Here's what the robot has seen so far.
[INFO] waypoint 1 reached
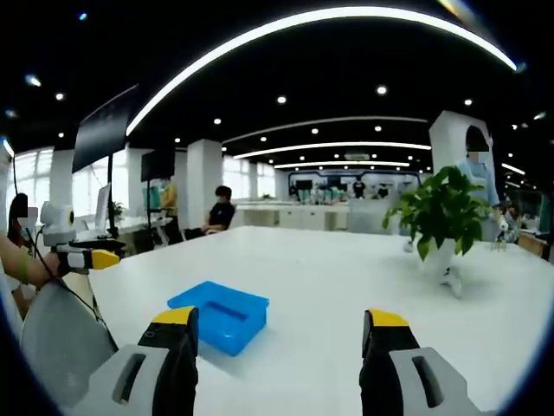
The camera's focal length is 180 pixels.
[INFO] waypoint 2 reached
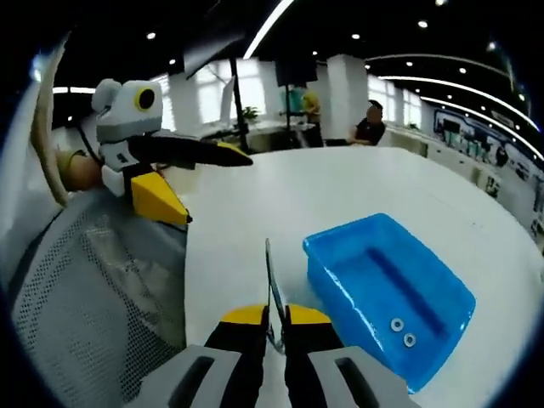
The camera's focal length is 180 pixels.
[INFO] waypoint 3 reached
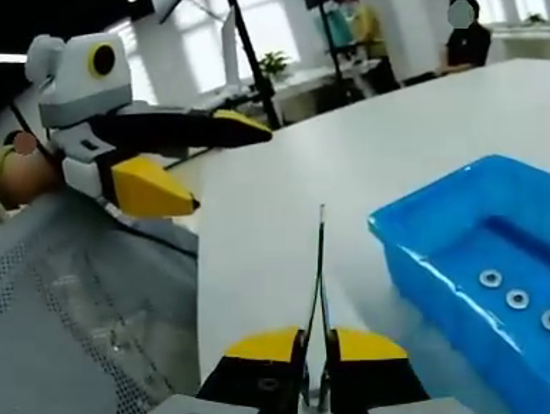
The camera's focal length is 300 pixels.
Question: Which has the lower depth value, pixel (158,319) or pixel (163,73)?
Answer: Pixel (158,319)

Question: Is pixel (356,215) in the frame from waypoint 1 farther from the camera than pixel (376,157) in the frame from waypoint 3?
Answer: Yes

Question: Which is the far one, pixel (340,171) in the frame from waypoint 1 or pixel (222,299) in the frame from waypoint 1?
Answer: Pixel (340,171) in the frame from waypoint 1

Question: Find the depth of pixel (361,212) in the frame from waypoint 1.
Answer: Approximately 1.71 meters

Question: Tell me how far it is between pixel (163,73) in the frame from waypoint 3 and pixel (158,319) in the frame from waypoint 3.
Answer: Approximately 4.32 meters

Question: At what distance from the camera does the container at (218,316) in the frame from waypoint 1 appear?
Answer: Approximately 0.33 meters

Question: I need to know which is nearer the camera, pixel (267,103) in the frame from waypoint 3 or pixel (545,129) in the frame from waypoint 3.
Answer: Pixel (545,129) in the frame from waypoint 3

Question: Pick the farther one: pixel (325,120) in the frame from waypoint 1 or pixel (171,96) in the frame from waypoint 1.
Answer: Pixel (325,120) in the frame from waypoint 1

